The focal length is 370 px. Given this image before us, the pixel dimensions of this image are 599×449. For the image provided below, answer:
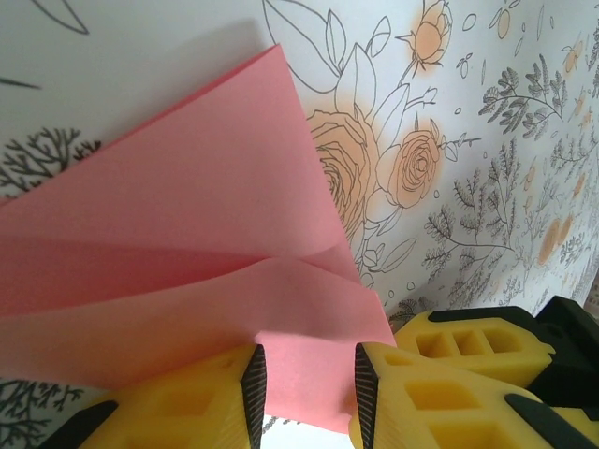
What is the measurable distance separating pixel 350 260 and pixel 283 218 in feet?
0.100

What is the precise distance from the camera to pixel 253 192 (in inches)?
3.00

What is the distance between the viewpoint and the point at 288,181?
82 millimetres

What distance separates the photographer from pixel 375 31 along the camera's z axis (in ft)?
0.293

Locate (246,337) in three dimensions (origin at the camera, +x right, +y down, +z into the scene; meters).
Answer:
(-0.013, 0.026, 0.086)

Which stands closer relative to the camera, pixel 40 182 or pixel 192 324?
pixel 40 182

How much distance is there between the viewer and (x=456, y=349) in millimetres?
121

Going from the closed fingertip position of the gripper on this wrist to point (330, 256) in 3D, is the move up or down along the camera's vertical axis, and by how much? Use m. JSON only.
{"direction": "up", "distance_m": 0.026}

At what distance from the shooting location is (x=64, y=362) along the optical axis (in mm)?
62

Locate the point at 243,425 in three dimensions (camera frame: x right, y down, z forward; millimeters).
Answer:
(-11, 39, 70)

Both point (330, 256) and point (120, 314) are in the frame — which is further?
point (330, 256)

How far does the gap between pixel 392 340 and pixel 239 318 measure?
62mm

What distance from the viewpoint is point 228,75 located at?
0.219ft

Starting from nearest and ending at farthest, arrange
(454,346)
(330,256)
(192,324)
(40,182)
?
(40,182), (192,324), (330,256), (454,346)

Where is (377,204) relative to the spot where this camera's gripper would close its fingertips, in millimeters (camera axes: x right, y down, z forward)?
(21, -41, 18)

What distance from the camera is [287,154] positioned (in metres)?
0.079

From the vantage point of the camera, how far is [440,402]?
0.070 m

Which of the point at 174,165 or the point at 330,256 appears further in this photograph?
the point at 330,256

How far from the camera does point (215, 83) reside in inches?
2.59

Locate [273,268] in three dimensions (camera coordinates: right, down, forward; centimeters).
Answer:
(-0.7, 1.0, 8.6)

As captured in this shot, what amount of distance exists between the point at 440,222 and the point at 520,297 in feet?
0.579

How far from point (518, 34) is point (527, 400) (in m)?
0.140

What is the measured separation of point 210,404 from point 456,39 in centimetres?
12.1

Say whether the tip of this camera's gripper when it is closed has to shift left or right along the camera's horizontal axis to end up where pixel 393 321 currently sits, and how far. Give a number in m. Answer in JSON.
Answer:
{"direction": "right", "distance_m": 0.034}

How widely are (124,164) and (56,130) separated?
10mm

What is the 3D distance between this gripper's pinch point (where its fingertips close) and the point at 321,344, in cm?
1.1

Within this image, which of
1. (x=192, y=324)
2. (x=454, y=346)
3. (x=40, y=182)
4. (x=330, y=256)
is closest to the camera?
(x=40, y=182)
